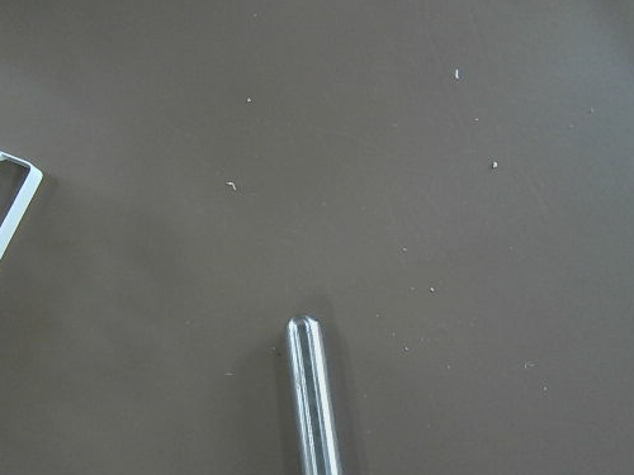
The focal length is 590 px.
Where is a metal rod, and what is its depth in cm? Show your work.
Pixel: (306, 345)
Edges: (298, 431), (334, 427)
Size in the image = sqrt((334 - 298)**2 + (431 - 427)**2) = 36 px
Actual size ~ 2.1 cm
Depth = focal length * actual size / size in the image = 590 * 2.1 / 36 = 34.4 cm
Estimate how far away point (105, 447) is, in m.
0.356
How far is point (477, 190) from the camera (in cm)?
39.5
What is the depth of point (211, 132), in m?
0.405
